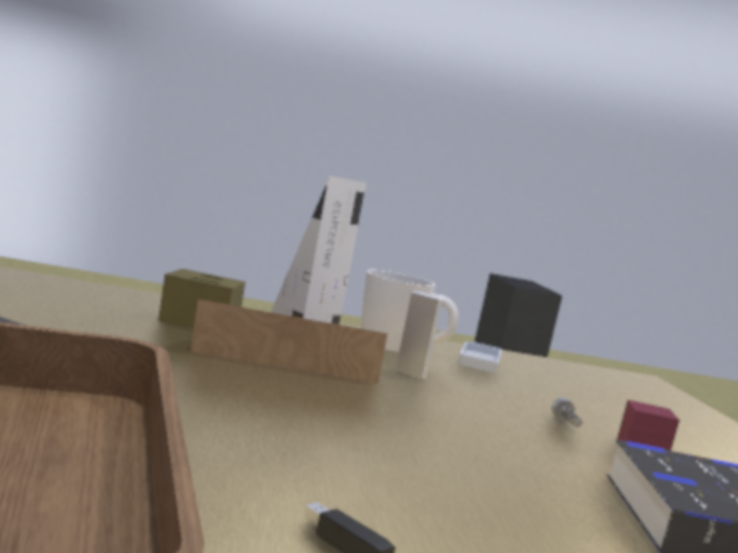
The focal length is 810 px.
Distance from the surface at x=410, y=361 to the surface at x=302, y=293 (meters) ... 0.118 metres
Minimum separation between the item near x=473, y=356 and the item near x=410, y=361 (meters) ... 0.099 metres
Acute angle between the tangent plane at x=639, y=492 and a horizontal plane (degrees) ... 90 degrees
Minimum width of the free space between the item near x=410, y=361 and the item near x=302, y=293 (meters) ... 0.071 metres
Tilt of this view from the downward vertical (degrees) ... 83 degrees
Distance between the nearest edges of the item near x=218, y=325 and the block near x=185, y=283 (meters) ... 0.019 metres
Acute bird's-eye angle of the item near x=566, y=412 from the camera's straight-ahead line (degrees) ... 7 degrees
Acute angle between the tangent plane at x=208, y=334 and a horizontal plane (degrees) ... 90 degrees
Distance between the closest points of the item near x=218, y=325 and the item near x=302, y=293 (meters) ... 0.011 metres
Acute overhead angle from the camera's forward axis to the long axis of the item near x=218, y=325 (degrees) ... 85 degrees
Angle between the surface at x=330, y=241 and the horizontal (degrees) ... 90 degrees
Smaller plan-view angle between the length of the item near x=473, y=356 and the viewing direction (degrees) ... 10 degrees
